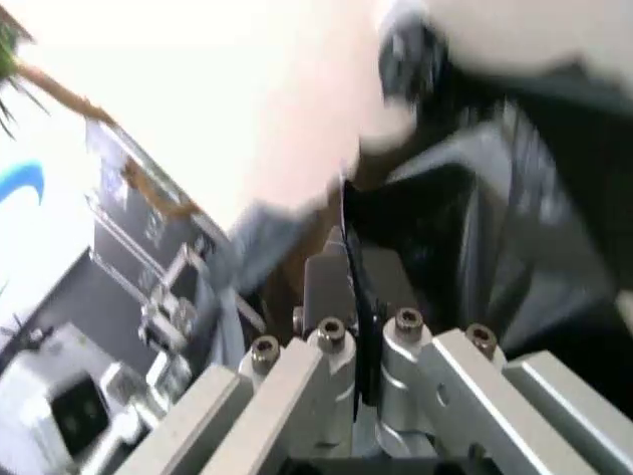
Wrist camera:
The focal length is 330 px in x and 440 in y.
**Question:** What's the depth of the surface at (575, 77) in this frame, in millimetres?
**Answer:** 322 mm

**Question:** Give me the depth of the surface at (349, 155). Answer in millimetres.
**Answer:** 540 mm

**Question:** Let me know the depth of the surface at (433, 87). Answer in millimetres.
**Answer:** 370 mm

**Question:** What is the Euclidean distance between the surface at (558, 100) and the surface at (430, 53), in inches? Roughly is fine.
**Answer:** 5 in

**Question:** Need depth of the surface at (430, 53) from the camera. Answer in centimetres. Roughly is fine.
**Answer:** 35 cm

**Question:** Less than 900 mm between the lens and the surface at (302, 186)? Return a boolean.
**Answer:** true

